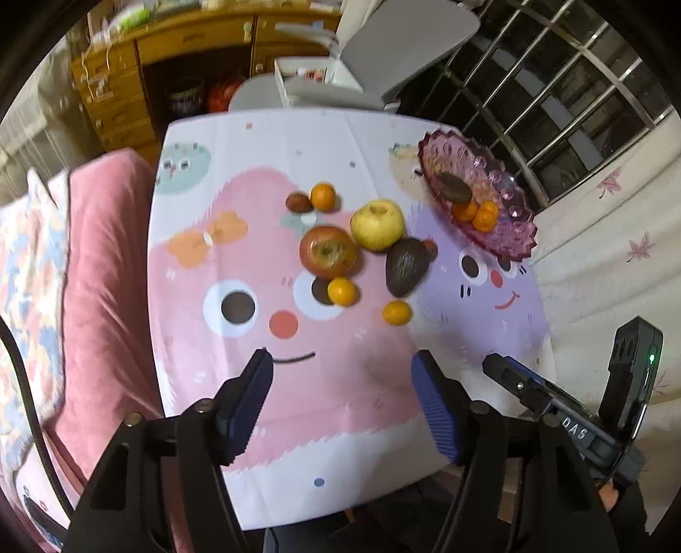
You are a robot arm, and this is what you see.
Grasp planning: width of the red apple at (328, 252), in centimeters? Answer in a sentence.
The true width of the red apple at (328, 252) is 7.5 cm.
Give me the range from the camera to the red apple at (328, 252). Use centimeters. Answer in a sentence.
The red apple at (328, 252) is at a depth of 28.5 cm.
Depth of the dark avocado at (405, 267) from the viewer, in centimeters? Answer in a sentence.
The dark avocado at (405, 267) is at a depth of 31.3 cm.
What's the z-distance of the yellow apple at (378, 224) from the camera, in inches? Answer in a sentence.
From the viewpoint of this photo, the yellow apple at (378, 224) is 12.0 in away.
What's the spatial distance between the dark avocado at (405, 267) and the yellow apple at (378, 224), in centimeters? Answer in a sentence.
The segment joining the dark avocado at (405, 267) and the yellow apple at (378, 224) has a length of 6.2 cm.
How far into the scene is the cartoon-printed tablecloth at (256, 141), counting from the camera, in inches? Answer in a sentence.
The camera is separated from the cartoon-printed tablecloth at (256, 141) by 14.7 in.
